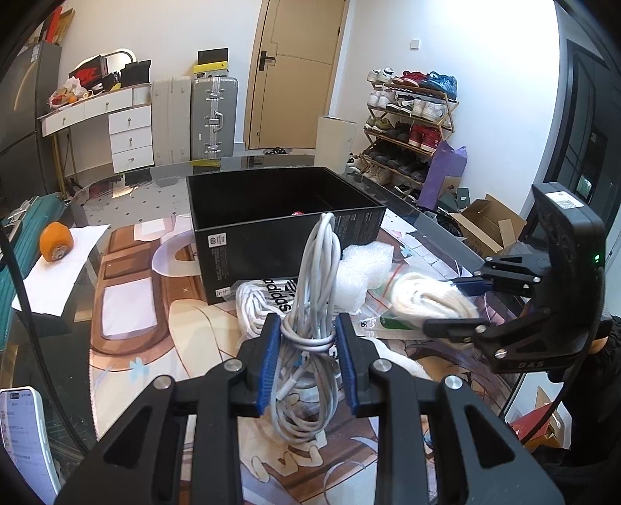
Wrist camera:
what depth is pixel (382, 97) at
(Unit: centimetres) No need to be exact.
138 centimetres
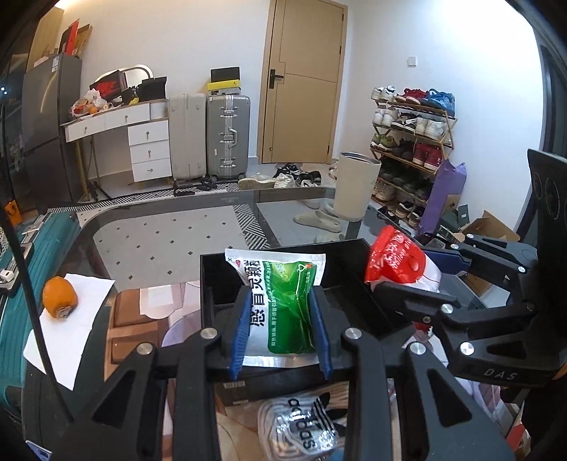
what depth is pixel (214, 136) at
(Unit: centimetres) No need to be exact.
152 centimetres
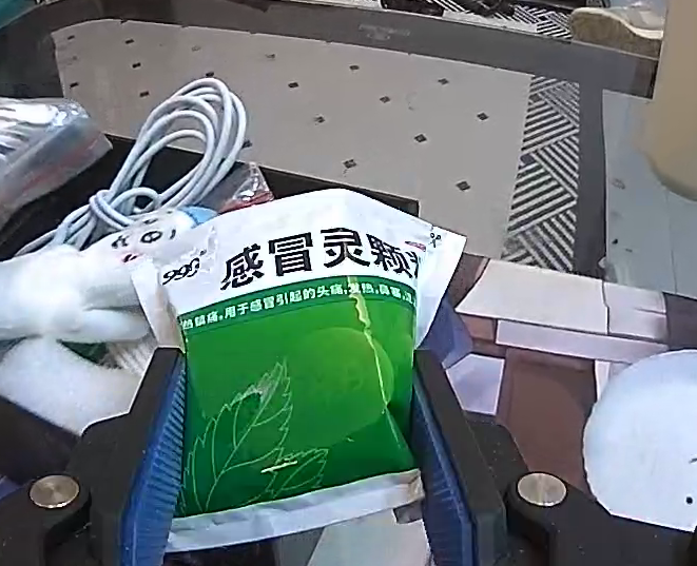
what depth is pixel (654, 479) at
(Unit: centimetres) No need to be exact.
22 centimetres
